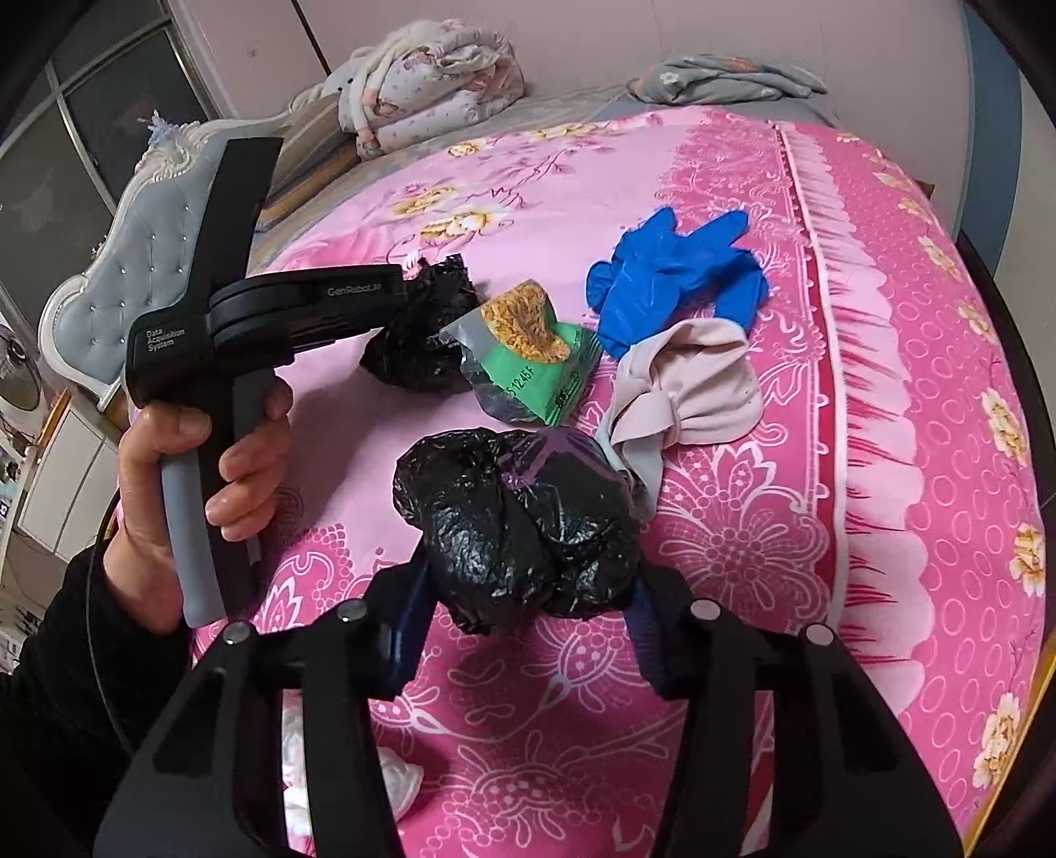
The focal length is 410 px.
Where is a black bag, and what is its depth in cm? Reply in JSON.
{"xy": [526, 523], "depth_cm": 9.5}
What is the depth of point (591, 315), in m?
0.22
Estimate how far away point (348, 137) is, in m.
1.24
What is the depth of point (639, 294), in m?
0.18
